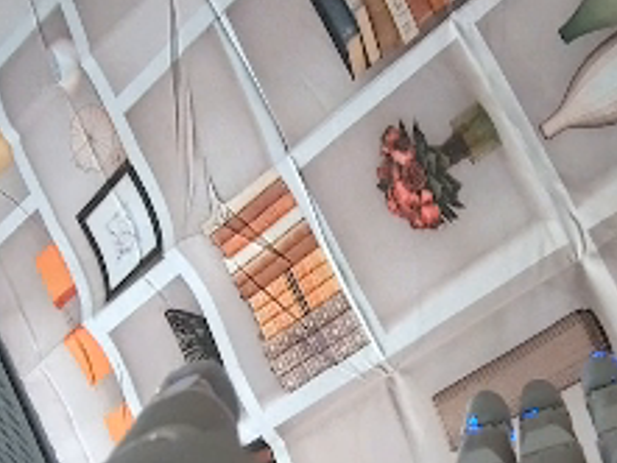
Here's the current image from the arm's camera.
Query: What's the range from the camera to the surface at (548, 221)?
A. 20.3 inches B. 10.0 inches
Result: A
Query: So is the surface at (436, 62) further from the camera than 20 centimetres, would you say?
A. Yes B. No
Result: A
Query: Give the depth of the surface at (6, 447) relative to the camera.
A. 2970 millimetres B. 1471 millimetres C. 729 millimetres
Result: B
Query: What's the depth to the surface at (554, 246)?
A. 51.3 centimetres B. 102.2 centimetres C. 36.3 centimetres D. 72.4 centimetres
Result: A
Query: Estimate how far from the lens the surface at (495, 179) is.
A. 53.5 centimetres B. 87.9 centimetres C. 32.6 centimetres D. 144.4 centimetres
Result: A
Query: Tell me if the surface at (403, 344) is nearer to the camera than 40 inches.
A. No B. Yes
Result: B
